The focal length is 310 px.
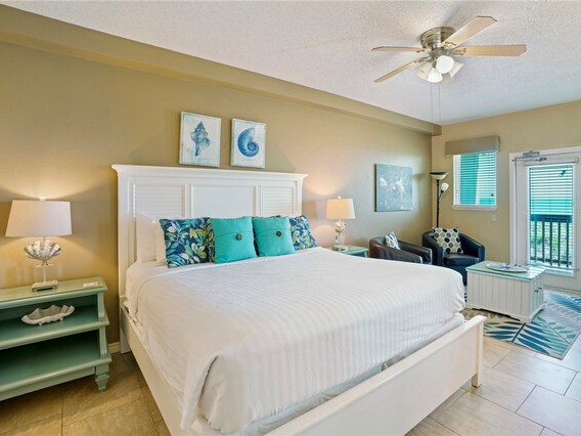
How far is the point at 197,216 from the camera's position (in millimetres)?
3081

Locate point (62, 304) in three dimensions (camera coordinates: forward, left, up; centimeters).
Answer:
(251, 180, -69)

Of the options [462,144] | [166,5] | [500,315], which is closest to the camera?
[166,5]

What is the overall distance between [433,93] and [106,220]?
3925 mm

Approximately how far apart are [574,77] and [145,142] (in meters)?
4.56

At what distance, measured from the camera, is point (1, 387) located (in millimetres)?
1878

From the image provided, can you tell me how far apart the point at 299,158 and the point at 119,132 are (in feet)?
6.52

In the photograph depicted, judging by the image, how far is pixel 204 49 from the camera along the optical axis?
110 inches

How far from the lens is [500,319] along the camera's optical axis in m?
3.20

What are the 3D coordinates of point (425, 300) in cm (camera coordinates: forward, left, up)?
(174, -78, -48)

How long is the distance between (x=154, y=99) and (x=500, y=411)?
361 cm

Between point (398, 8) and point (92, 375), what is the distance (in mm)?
3449

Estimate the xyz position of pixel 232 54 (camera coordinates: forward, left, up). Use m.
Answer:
(2.88, 0.53, 1.52)

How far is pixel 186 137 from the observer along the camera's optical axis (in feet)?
10.1

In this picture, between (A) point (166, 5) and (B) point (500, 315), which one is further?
(B) point (500, 315)

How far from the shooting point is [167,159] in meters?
3.02

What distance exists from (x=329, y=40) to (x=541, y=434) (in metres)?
3.05

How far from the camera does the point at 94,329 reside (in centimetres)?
222

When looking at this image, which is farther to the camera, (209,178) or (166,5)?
(209,178)

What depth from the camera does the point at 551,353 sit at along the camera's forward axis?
2.49 metres

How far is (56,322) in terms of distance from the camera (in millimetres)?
2204

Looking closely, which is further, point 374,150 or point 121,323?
point 374,150

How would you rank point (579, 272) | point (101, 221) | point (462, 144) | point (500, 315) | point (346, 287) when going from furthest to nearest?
point (462, 144), point (579, 272), point (500, 315), point (101, 221), point (346, 287)
